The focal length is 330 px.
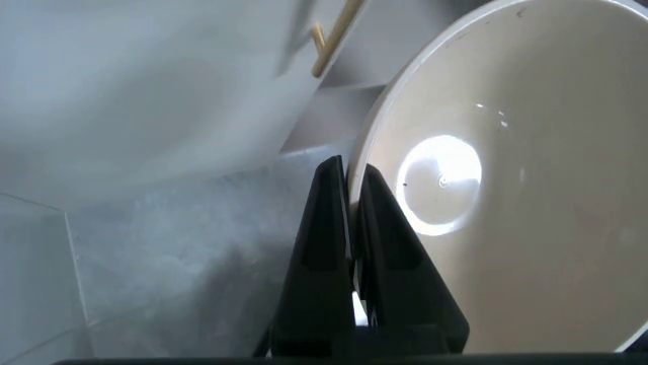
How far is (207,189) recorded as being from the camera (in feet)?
2.57

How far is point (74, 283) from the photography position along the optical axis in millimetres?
655

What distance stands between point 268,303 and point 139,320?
0.28 meters

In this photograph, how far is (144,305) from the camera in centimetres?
70.8

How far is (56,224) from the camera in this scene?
645mm

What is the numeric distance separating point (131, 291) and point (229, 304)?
0.687 feet

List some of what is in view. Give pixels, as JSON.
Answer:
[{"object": "deep bowl", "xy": [507, 183]}]

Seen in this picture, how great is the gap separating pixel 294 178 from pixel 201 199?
233 millimetres

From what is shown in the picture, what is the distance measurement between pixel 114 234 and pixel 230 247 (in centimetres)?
24.4

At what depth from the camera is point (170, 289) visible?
730 millimetres

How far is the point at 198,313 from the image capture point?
743 mm

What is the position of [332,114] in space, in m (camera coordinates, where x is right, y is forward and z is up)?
(0.022, 0.809, 0.178)

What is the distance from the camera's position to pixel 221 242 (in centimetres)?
77.9

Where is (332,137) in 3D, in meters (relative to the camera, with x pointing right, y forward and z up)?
(0.022, 0.803, 0.120)

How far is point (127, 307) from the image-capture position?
2.286ft
